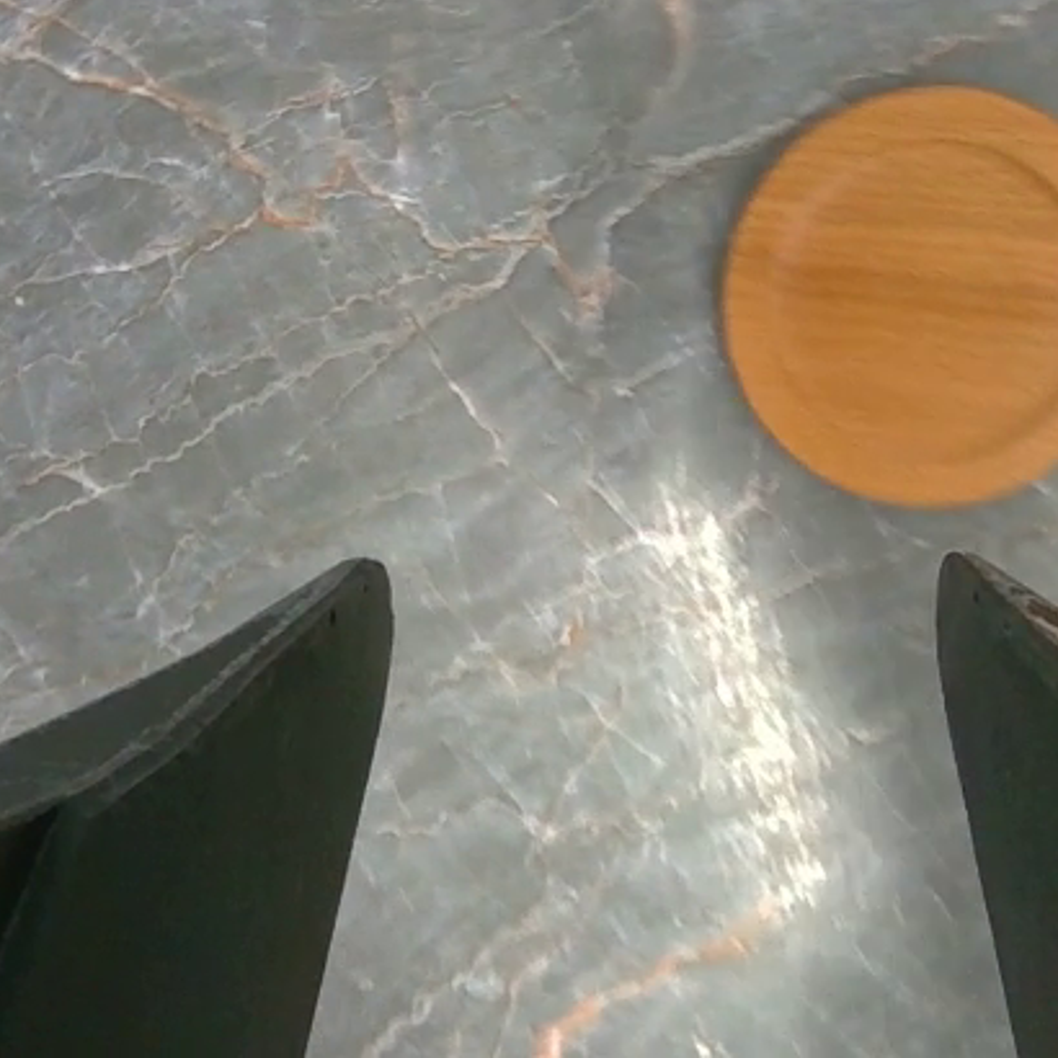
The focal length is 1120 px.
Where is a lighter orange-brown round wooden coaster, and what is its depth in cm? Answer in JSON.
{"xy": [932, 292], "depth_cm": 24.3}
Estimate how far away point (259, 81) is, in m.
0.26
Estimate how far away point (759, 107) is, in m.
0.24
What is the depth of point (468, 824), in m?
0.28
